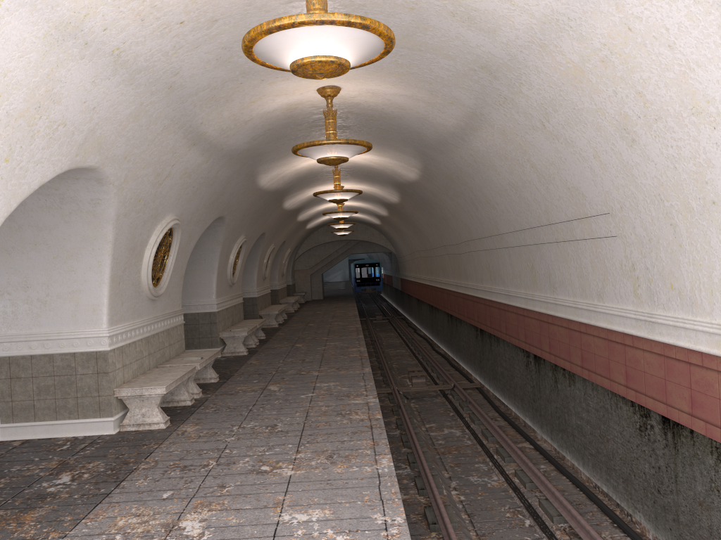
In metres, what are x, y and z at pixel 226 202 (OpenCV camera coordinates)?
(-2.44, -1.22, 11.35)

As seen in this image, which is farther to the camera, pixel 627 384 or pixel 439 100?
pixel 439 100

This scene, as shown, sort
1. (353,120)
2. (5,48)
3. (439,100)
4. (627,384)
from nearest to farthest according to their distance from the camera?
(5,48) < (627,384) < (439,100) < (353,120)

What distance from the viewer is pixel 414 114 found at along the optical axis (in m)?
8.46

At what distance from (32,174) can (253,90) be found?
9.55ft

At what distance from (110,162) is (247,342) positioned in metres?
8.98

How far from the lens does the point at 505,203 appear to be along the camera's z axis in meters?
9.23

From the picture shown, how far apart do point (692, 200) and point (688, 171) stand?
25 centimetres

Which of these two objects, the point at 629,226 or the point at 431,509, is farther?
the point at 431,509

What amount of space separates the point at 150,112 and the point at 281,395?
449cm

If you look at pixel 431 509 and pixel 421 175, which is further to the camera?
pixel 421 175

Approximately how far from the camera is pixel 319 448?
6194 mm

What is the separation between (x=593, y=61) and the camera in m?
4.64

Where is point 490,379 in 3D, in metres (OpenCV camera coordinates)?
(2.72, 2.30, 13.09)

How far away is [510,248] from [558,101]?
4.71 metres

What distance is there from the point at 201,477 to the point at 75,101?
10.9 feet

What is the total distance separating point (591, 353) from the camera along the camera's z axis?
23.8ft

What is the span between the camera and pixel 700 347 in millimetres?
4915

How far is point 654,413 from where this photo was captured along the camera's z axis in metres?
6.00

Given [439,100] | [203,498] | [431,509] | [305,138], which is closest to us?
[203,498]

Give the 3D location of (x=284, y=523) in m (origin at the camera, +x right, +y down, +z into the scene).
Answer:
(-0.54, 1.80, 4.43)

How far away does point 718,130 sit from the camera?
13.1ft

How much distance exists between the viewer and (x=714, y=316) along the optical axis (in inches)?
186
